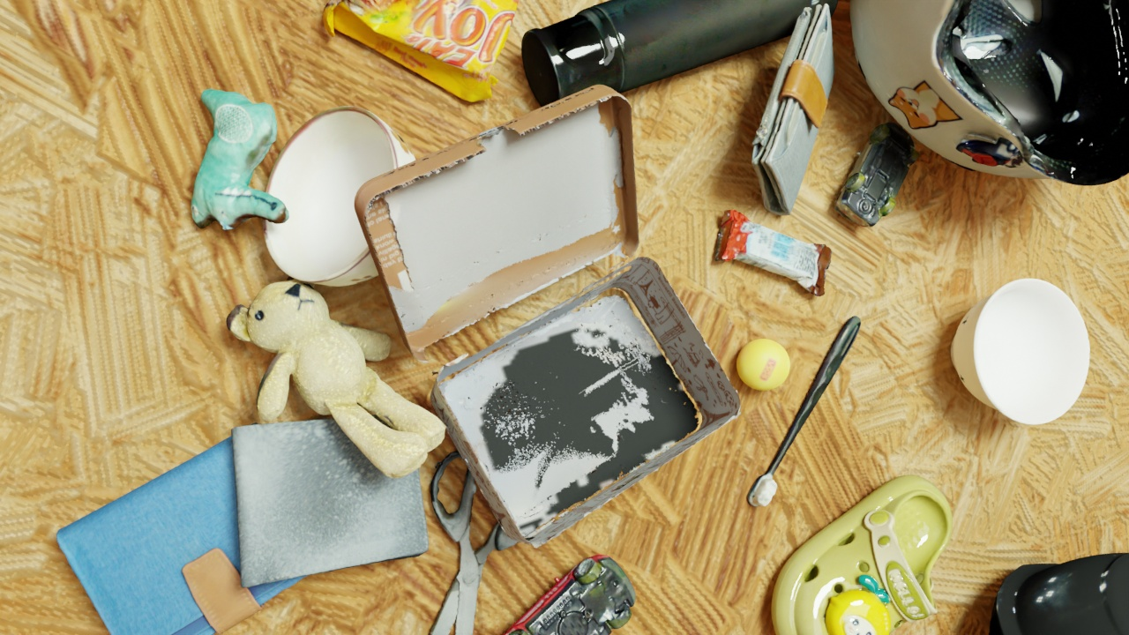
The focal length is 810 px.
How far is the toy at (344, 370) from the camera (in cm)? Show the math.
Opposite edges: (227, 317), (434, 449)
Actual size ≈ 15.6 cm
Size in the image = sqrt((434 - 227)^2 + (449 - 317)^2) = 246 px
Distance = focal length * actual size / size in the image = 810 * 15.6 / 246 = 51.4 cm
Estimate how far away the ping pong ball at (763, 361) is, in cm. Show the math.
Opposite edges: (735, 363), (791, 363)
Actual size ≈ 4.3 cm
Size in the image = 791 - 735 = 56 px
Distance = focal length * actual size / size in the image = 810 * 4.3 / 56 = 62.2 cm
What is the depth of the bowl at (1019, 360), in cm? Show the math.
Opposite edges: (1025, 278), (1025, 424)
Actual size ≈ 12.3 cm
Size in the image = 424 - 278 = 146 px
Distance = focal length * actual size / size in the image = 810 * 12.3 / 146 = 68.2 cm
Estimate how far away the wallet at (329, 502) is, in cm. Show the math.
Opposite edges: (237, 502), (423, 502)
Actual size ≈ 12.0 cm
Size in the image = 423 - 237 = 186 px
Distance = focal length * actual size / size in the image = 810 * 12.0 / 186 = 52.3 cm
